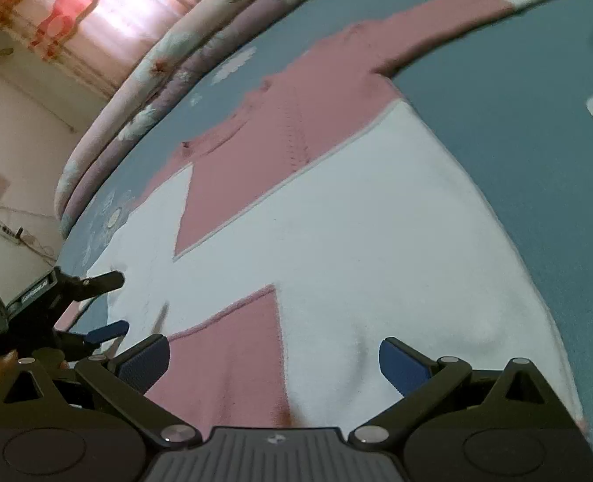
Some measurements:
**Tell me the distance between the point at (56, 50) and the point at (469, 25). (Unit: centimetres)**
290.4 centimetres

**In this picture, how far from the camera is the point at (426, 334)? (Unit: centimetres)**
15.1 centimetres

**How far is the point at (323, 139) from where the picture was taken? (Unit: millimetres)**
294 millimetres

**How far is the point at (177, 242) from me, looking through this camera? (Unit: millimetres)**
376 millimetres

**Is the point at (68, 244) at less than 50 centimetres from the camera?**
no

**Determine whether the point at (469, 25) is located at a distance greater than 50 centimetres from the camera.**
no

